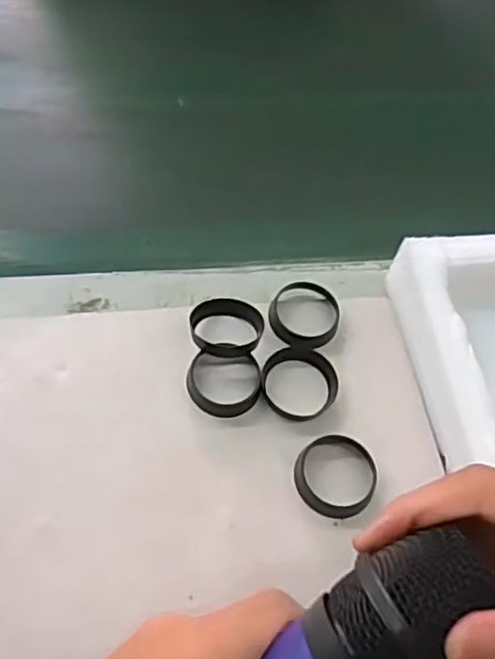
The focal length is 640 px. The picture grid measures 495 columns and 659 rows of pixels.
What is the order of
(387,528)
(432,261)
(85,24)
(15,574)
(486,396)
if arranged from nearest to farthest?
(387,528) → (15,574) → (486,396) → (432,261) → (85,24)

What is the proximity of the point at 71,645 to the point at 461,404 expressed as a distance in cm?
22.1

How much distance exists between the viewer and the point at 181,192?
654 millimetres

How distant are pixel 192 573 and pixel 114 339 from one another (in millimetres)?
142

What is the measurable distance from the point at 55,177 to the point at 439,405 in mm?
421

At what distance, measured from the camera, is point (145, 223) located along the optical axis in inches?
25.46

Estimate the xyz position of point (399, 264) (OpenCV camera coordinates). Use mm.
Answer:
(92, -40, 392)

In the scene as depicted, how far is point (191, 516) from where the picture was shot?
1.080ft

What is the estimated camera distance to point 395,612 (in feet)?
0.645

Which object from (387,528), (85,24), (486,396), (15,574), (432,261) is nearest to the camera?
(387,528)

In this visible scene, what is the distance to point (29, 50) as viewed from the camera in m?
0.586

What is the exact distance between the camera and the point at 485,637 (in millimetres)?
185

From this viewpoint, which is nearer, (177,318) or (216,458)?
(216,458)

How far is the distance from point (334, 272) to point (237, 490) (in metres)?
0.162

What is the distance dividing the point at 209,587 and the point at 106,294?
18.5cm

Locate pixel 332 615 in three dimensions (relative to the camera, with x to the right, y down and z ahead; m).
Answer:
(0.028, 0.094, 0.211)

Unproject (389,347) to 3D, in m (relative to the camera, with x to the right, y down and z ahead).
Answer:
(0.088, 0.011, 0.397)

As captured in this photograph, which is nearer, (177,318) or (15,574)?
(15,574)

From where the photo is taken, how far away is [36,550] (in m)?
0.308

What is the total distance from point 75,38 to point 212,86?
13.8 centimetres

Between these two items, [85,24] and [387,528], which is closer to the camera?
[387,528]

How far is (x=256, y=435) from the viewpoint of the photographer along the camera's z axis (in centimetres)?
35.8

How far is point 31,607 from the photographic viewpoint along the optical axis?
294 mm
